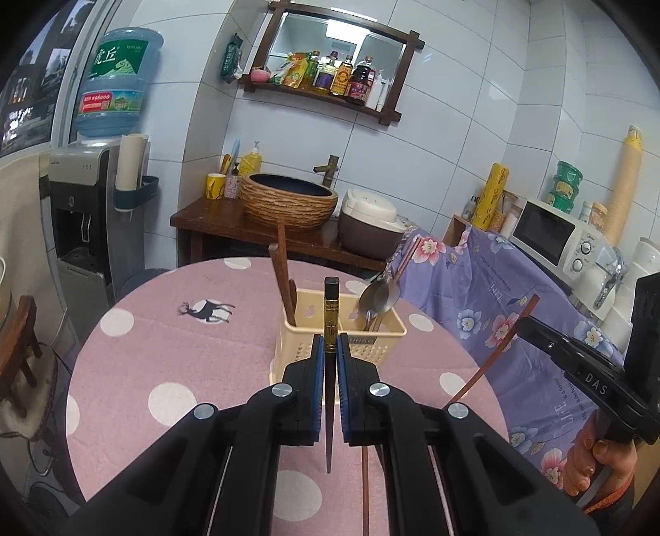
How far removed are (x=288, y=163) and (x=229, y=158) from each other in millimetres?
282

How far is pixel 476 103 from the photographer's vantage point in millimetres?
965

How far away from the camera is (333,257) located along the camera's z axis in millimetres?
858

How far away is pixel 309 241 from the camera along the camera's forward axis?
0.846 meters

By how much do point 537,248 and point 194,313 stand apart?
1.195 meters

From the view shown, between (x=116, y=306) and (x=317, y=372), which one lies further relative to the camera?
(x=116, y=306)

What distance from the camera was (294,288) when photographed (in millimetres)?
285

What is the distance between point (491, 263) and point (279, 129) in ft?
3.738

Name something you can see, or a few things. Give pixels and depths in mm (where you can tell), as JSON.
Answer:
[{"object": "cream utensil basket", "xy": [384, 330]}, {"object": "spoon", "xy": [378, 295], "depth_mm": 304}, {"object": "pink dotted desk", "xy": [173, 355], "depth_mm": 322}, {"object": "black chopstick", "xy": [331, 322]}]

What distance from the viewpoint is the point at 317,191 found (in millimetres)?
1058

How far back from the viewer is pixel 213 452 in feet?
0.185

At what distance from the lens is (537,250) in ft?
2.606

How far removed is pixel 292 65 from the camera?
0.807 meters

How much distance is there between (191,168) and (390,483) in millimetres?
1035

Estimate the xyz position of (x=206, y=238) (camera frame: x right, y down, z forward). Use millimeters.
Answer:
(-451, -139, 835)

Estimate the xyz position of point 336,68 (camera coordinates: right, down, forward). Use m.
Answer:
(0.025, -0.920, 0.836)

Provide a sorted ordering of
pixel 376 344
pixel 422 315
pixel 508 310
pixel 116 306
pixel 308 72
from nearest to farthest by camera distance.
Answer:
pixel 376 344, pixel 116 306, pixel 422 315, pixel 508 310, pixel 308 72

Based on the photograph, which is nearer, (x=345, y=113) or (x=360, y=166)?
(x=345, y=113)
